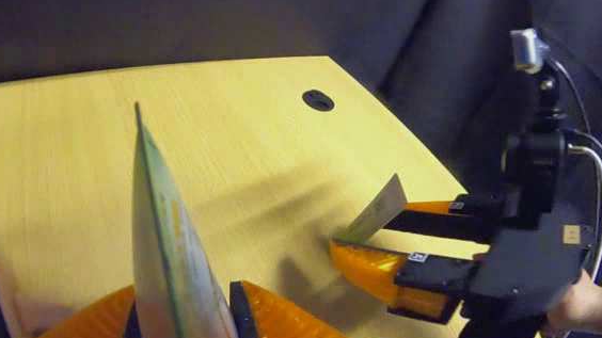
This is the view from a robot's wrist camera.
How far apart are the spot at pixel column 318, row 236 and the wooden table at column 20, row 155 in real space, point to point in millimeters? roughly 358 mm
Which is nearer to the camera, would you say: the wooden table at column 20, row 155 or the spot at pixel column 237, row 107? The nearer one is the wooden table at column 20, row 155.
Please report the distance between the lens and the flat skin care sachet at column 181, row 294. (Unit: millimeters) Around 85 mm.
If I'm looking through this camera, how far away is the spot at pixel column 300, row 244 in millimeters? 373 mm, roughly.
